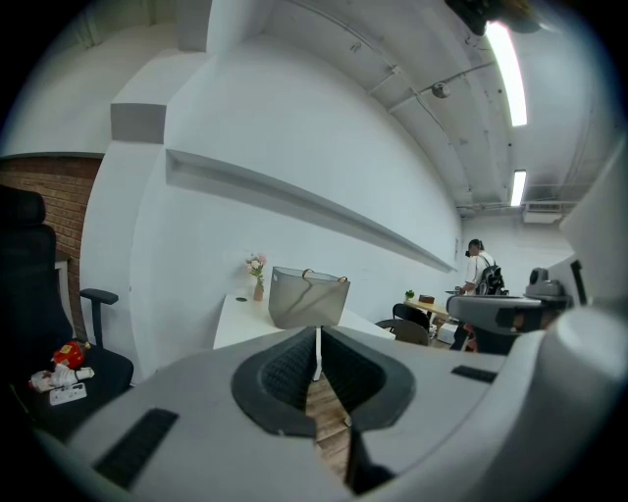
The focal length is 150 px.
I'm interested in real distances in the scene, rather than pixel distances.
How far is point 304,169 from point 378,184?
751mm

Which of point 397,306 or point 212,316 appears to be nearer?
point 212,316

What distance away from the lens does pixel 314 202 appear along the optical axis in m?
1.07

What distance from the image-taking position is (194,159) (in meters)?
0.60

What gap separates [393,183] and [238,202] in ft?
4.82

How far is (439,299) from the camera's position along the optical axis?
9.137 feet

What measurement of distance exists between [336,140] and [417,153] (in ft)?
5.66

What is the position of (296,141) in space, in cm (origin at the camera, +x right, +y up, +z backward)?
(-12.4, 72.1, -84.0)

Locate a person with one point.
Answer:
(483, 273)

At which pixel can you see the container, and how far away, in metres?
[307,296], 0.618 metres

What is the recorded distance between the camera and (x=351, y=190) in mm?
1077

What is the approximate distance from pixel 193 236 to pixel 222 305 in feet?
1.47

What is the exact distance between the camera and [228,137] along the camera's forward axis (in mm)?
636

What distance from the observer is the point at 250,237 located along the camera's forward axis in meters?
0.89

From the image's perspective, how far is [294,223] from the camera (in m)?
1.03

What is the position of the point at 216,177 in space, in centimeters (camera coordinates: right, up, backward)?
(-61.2, 45.1, -75.8)

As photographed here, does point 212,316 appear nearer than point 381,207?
Yes

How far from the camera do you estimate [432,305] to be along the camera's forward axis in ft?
5.65

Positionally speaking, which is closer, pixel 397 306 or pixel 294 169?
pixel 294 169
